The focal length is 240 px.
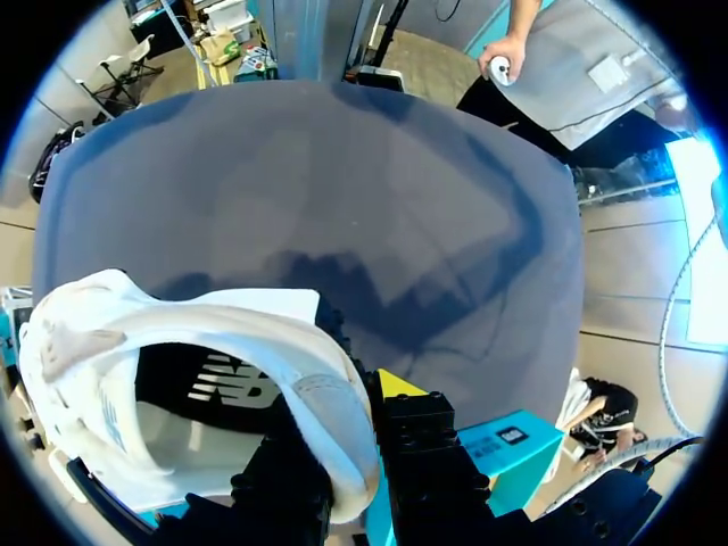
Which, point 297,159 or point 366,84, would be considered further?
point 366,84

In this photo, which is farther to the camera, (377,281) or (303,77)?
(303,77)

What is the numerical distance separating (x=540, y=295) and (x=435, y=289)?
27.6 centimetres

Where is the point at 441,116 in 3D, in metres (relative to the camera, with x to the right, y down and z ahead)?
(0.155, -0.314, 0.370)

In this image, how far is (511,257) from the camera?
39.3 centimetres

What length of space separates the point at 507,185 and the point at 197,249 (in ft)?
1.86

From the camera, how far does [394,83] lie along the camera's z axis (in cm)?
78.1

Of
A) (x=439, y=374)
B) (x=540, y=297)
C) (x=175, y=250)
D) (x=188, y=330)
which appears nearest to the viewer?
(x=188, y=330)

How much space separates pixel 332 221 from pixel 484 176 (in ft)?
0.98

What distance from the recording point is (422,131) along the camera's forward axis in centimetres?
36.1

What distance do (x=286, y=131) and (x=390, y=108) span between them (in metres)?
0.19

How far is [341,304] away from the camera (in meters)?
0.33

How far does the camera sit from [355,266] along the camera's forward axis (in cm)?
33.6

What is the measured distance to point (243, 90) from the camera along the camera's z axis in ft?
0.98

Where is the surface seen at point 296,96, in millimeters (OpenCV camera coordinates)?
(-113, -317, 318)

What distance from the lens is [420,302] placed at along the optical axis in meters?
0.35

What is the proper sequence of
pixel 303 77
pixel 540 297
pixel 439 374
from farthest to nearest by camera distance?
pixel 303 77, pixel 540 297, pixel 439 374

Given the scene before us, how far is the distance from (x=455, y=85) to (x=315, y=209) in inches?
71.76

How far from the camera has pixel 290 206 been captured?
1.048 feet

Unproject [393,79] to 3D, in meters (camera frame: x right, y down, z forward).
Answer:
(0.138, -0.880, 0.783)

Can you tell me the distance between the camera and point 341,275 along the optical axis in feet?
1.09

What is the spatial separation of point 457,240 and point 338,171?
218mm

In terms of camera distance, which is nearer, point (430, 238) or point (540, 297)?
point (430, 238)
